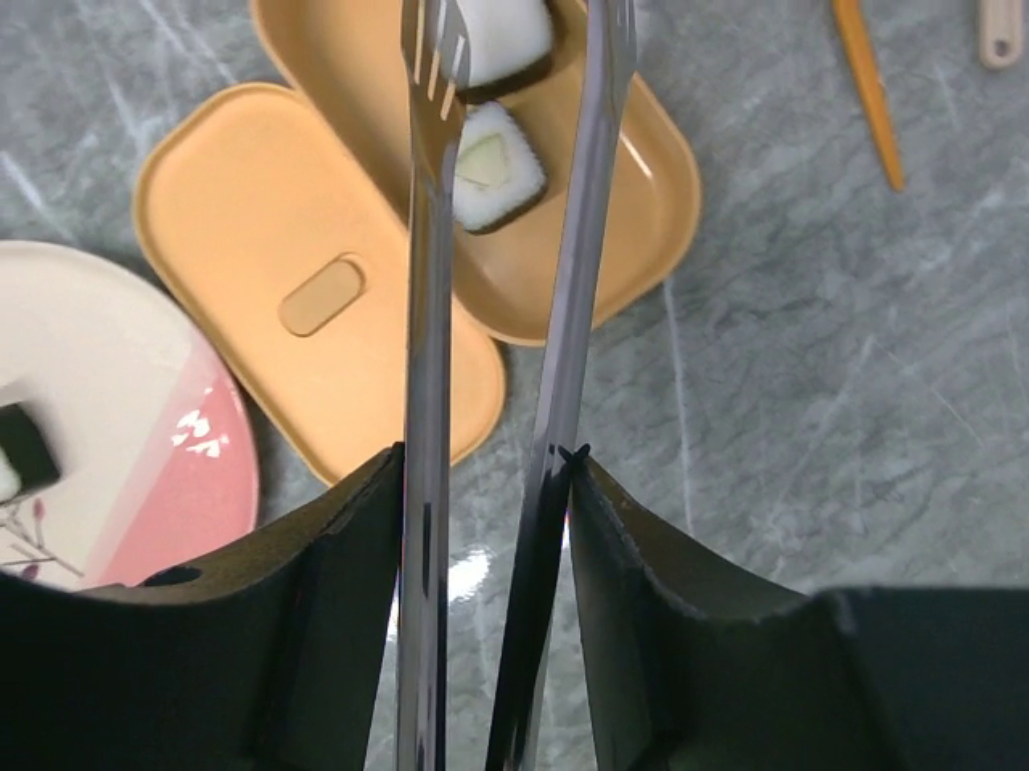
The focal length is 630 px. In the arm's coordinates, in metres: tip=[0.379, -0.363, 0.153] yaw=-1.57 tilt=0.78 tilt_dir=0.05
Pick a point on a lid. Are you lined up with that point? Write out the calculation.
Lid: at (266, 228)
Where the gripper would land if lowered straight down: (516, 399)
Error right in the picture ≈ -0.110 m
Error up in the picture ≈ 0.074 m
Picture right, in the arm's axes = (cos(yaw), sin(yaw)) = (cos(-1.57), sin(-1.57)) = (0.001, -1.000)
Picture up, in the arm's axes = (-sin(yaw), cos(yaw)) = (1.000, 0.001)
Move = error right × picture right + error up × picture up = -0.110 × (0.001, -1.000) + 0.074 × (1.000, 0.001) = (0.074, 0.110) m
New position = tip + move = (0.379, -0.363) + (0.074, 0.110) = (0.453, -0.253) m
Distance to move = √(0.074² + 0.110²) = 0.133 m
Lined up (within 0.02 m)? 0.133 ≥ 0.02, so no
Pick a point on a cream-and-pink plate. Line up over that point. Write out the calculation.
Cream-and-pink plate: at (134, 397)
Where the gripper would land if lowered straight down: (516, 399)
Error right in the picture ≈ -0.177 m
Error up in the picture ≈ -0.002 m
Picture right, in the arm's axes = (cos(yaw), sin(yaw)) = (cos(-1.57), sin(-1.57)) = (0.001, -1.000)
Picture up, in the arm's axes = (-sin(yaw), cos(yaw)) = (1.000, 0.001)
Move = error right × picture right + error up × picture up = -0.177 × (0.001, -1.000) + (-0.002) × (1.000, 0.001) = (-0.002, 0.177) m
New position = tip + move = (0.379, -0.363) + (-0.002, 0.177) = (0.377, -0.186) m
Distance to move = √((-0.002)² + 0.177²) = 0.177 m
Lined up already (within 0.02 m)? 0.177 ≥ 0.02, so no
